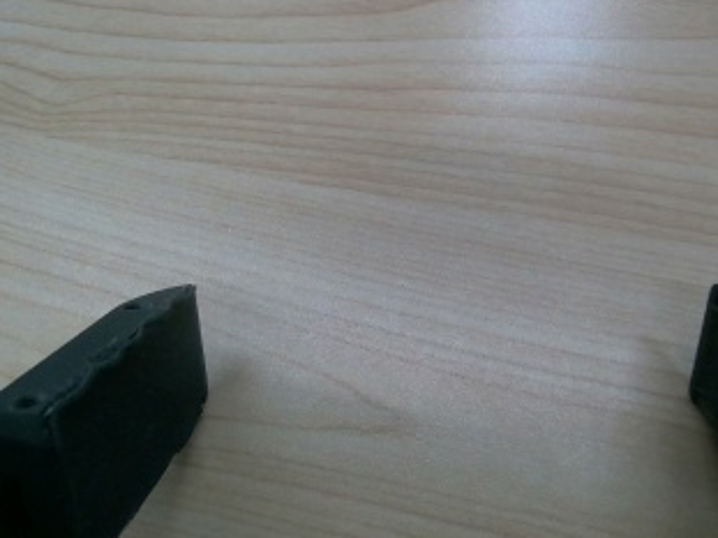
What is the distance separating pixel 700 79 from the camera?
12.6 centimetres

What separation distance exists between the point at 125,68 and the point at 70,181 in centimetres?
3.8

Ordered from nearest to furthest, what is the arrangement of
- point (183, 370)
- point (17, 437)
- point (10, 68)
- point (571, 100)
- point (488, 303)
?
point (17, 437)
point (183, 370)
point (488, 303)
point (571, 100)
point (10, 68)

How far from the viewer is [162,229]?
0.391 feet

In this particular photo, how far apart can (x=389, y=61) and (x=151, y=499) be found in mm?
117

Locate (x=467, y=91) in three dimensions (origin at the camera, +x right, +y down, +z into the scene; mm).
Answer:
(29, -47, 130)

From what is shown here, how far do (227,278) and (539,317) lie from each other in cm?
6.7

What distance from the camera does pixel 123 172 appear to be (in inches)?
5.02

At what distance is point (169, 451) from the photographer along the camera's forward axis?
0.078 meters

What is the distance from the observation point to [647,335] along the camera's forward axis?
9.7 centimetres

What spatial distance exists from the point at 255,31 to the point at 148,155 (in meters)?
0.049

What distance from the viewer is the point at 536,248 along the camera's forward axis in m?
0.108

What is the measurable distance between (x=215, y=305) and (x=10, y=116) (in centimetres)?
8.2

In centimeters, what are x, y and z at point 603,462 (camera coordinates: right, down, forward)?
(4.5, 3.6, 8.8)

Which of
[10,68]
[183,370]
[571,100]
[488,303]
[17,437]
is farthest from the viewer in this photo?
[10,68]

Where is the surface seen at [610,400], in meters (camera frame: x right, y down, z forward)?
(0.049, 0.025, 0.092)

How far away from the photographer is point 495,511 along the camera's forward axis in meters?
0.086

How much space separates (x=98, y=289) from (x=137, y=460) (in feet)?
0.180

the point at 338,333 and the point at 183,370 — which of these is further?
the point at 338,333

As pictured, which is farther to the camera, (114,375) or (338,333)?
(338,333)

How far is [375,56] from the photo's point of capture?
13.9cm

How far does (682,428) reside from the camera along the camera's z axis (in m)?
0.089
